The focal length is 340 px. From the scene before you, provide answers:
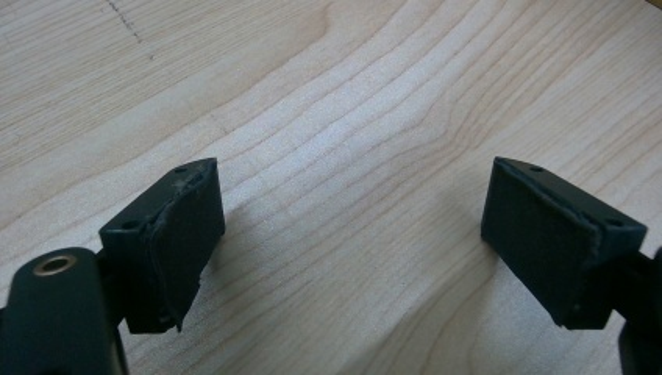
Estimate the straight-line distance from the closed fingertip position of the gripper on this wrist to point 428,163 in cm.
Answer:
2.4

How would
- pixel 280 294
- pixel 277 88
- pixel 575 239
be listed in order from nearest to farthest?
pixel 575 239 < pixel 280 294 < pixel 277 88

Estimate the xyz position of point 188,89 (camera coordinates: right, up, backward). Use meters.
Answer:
(-0.052, 0.035, -0.122)

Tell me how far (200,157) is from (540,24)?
14.4 centimetres

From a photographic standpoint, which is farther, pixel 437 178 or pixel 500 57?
pixel 500 57

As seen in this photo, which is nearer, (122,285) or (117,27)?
(122,285)

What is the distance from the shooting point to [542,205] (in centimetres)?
7.0

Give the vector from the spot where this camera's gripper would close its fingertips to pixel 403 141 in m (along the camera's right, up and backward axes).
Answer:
(0.015, 0.018, -0.003)

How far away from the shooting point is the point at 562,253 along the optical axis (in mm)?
66

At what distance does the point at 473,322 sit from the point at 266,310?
56 millimetres

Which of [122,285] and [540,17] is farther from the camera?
[540,17]

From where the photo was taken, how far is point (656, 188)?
108 millimetres

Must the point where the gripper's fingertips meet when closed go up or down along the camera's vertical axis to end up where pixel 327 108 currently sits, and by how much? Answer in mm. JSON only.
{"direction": "up", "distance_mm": 30}

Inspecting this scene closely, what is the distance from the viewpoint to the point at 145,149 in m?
0.112

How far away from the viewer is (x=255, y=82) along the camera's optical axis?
124mm

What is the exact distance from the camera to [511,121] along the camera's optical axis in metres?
0.118

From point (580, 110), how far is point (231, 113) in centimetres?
12.4

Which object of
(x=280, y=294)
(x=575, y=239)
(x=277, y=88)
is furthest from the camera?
(x=277, y=88)

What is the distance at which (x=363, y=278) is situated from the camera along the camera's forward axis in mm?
95

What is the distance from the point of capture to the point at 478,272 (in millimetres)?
96

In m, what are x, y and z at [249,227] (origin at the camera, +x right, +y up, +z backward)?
(-0.025, -0.012, -0.101)

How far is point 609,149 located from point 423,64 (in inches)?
2.74

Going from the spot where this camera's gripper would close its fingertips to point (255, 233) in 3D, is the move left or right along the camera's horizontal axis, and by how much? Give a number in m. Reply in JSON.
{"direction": "left", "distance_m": 0.032}

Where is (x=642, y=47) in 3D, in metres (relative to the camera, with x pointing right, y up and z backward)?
(0.123, 0.055, -0.133)

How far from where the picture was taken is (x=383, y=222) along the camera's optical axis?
0.102 metres

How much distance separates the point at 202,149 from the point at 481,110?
0.098 meters

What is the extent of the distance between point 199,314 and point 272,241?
0.027 m
